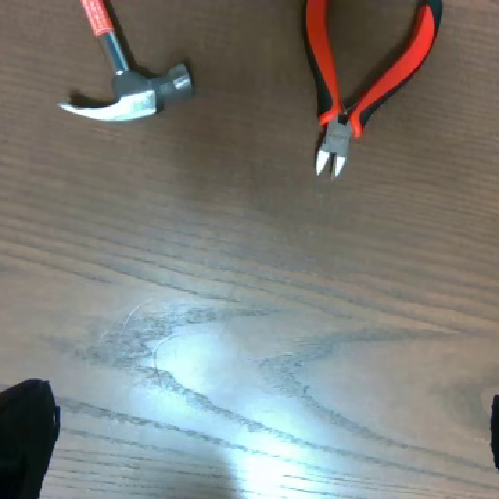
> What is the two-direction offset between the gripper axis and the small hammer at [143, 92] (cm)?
6.7 left; 4.5 up
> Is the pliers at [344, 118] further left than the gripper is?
No.
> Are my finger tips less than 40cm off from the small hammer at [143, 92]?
Yes.
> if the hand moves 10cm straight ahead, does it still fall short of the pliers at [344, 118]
Yes.
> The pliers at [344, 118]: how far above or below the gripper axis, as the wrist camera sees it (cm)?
3.0 up
